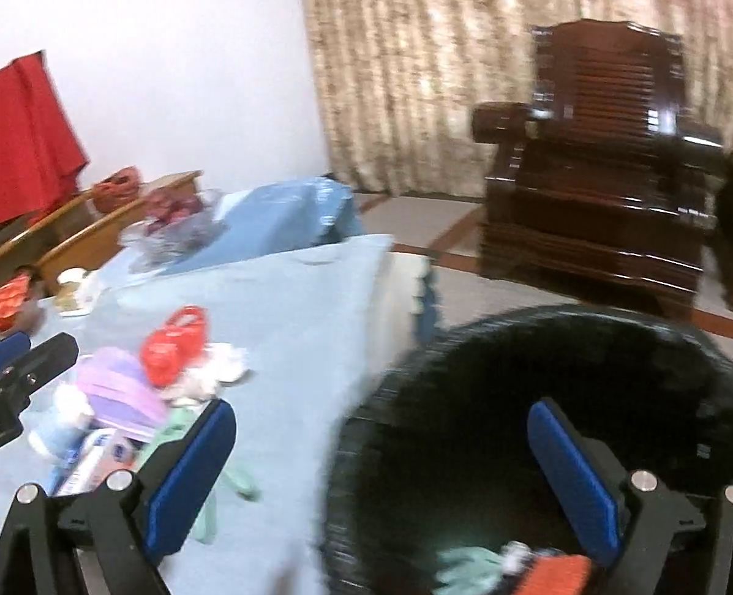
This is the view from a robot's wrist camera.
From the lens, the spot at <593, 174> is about 1145 mm away.
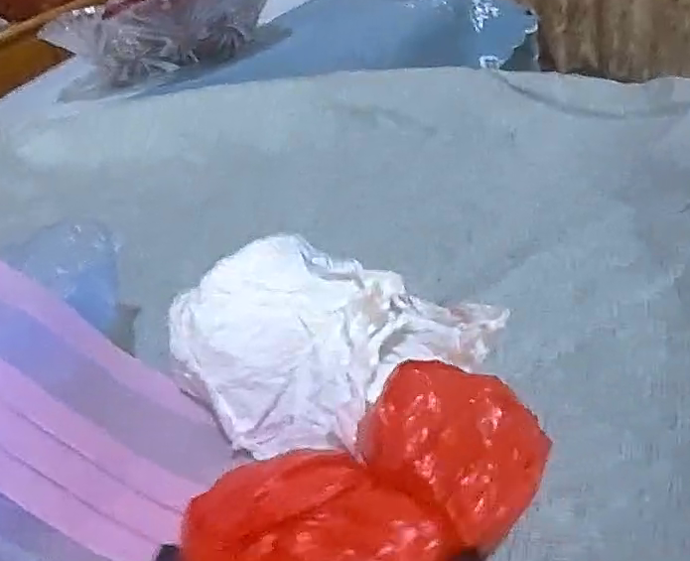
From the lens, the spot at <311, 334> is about 163 mm away.
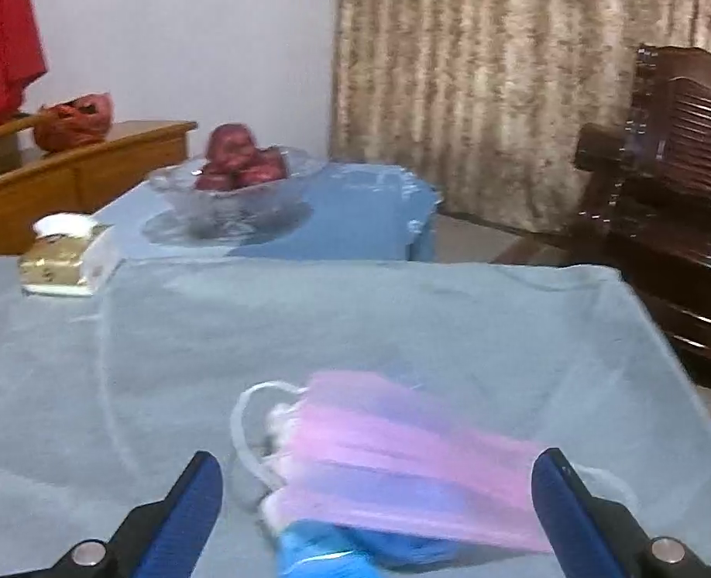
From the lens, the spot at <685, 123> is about 1360 mm away.
